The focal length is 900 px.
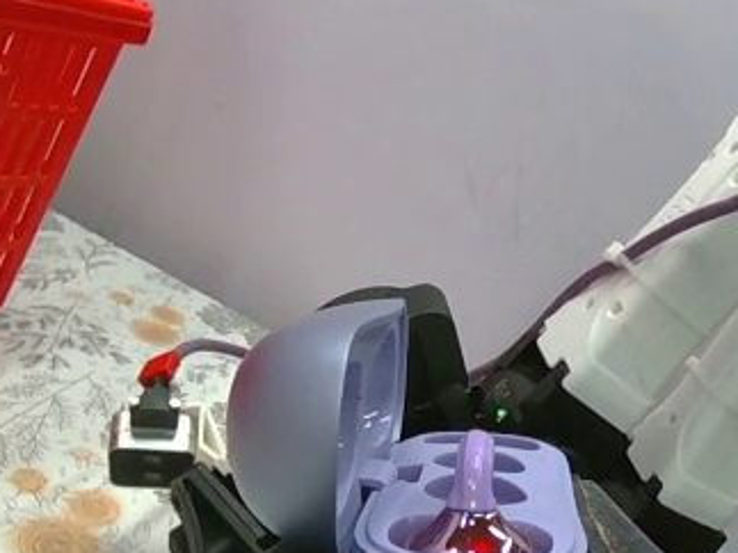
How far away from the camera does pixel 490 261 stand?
31.66 inches

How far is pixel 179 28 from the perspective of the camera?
861 millimetres

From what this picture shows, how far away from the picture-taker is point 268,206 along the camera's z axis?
86.4cm

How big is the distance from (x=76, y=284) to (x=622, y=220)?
0.459m

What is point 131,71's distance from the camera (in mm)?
886

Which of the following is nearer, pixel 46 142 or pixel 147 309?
pixel 46 142

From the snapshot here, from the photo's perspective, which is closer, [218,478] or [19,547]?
[218,478]

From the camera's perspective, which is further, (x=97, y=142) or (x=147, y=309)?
(x=97, y=142)

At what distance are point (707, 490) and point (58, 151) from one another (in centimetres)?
46.0

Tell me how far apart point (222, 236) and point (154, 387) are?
1.410 feet

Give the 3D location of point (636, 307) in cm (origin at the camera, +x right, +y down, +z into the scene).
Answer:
(13.3, 1.5, 43.4)

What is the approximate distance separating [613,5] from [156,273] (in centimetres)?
46.4

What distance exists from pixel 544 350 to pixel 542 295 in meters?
0.336

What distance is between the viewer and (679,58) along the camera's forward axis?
0.717m

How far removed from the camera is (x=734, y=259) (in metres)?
0.425

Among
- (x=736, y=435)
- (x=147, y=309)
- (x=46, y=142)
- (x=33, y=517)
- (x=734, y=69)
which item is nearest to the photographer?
(x=736, y=435)

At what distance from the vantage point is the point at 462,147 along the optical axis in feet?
2.599

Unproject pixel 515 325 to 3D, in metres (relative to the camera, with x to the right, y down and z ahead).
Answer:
(0.133, 0.045, 0.807)

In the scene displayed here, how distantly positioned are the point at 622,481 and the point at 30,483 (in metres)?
0.335

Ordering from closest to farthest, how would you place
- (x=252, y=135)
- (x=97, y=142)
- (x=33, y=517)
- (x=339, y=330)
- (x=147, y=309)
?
(x=339, y=330) → (x=33, y=517) → (x=147, y=309) → (x=252, y=135) → (x=97, y=142)

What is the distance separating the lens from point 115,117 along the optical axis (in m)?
0.900

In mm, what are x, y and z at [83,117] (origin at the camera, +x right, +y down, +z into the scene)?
(-183, -101, 623)

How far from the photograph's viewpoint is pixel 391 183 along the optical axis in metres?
0.820
